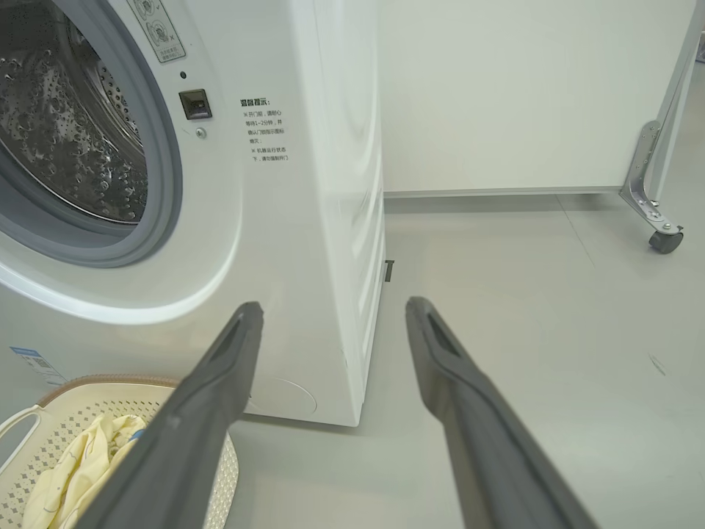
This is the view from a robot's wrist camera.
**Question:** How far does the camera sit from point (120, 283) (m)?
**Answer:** approximately 0.426 m

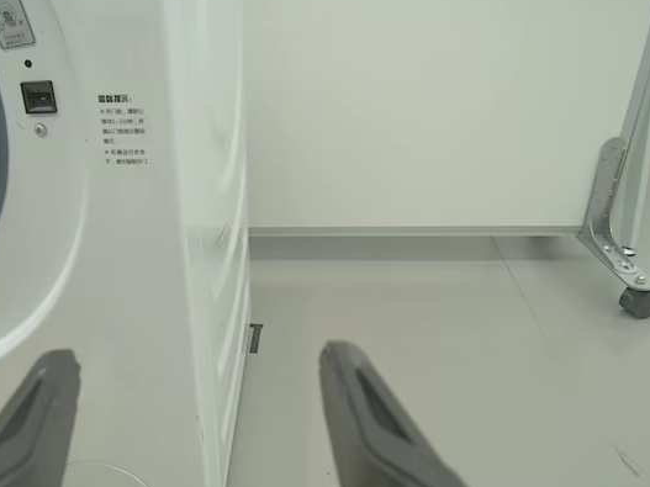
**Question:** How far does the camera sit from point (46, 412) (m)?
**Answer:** approximately 0.083 m

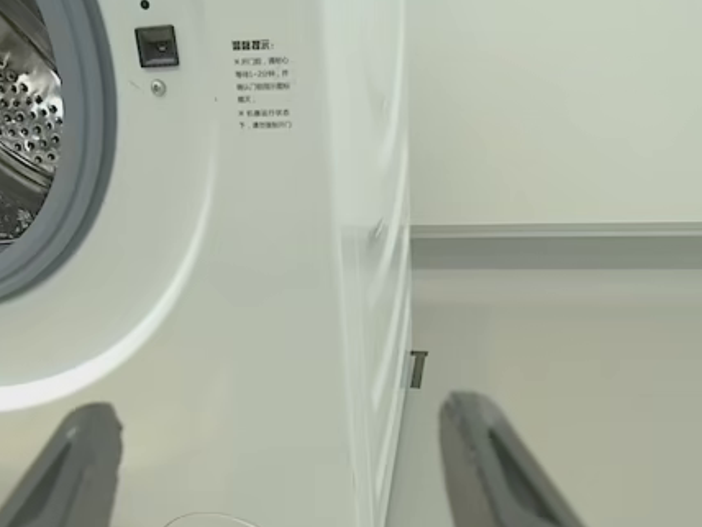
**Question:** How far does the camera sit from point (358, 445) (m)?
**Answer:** approximately 0.532 m

